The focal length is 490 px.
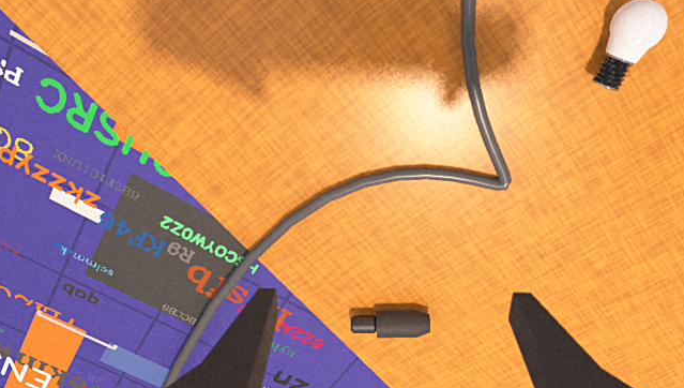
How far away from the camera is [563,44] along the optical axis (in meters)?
0.196

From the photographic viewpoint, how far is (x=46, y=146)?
239mm

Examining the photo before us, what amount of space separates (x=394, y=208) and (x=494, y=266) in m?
0.061

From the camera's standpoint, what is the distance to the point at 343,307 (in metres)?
0.268

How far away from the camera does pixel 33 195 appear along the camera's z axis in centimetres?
25.2

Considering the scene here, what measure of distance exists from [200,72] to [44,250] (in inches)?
5.40

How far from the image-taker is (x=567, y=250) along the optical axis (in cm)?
24.0

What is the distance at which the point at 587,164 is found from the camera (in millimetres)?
218

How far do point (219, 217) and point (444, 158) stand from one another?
11.5cm

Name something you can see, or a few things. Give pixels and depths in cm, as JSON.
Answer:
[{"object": "bulb", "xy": [631, 40], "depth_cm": 17.7}, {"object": "plug", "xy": [393, 324], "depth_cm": 25.4}]

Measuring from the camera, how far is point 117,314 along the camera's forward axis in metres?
0.284

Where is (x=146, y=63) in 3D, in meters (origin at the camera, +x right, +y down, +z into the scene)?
(-0.084, -0.056, 0.216)

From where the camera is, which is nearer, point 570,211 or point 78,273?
point 570,211

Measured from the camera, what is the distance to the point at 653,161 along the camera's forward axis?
215mm

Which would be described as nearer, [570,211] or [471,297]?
[570,211]

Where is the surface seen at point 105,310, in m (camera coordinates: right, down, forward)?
(-0.133, 0.066, 0.284)

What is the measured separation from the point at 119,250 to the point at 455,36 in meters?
0.199
